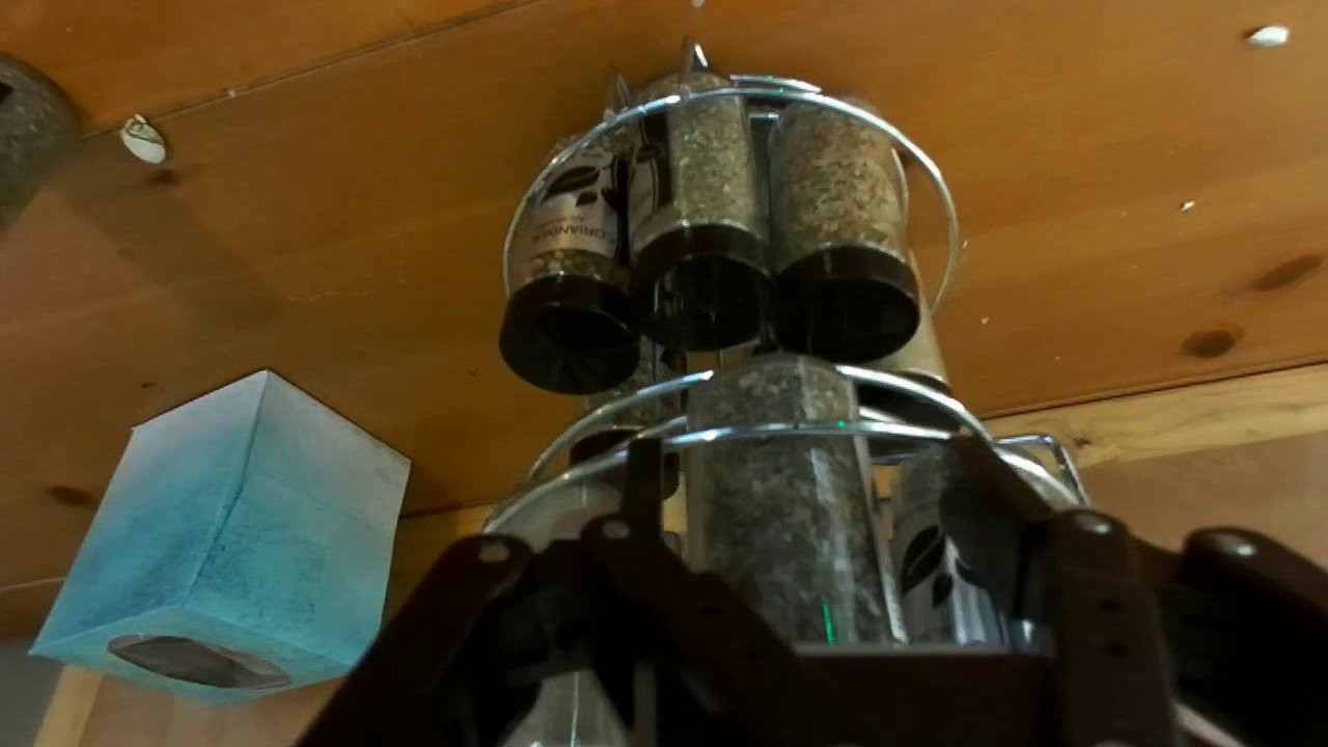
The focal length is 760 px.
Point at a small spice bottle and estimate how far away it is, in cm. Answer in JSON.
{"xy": [702, 286], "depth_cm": 22.0}
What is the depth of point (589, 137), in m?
0.256
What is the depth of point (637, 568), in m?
0.110
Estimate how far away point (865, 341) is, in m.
0.236
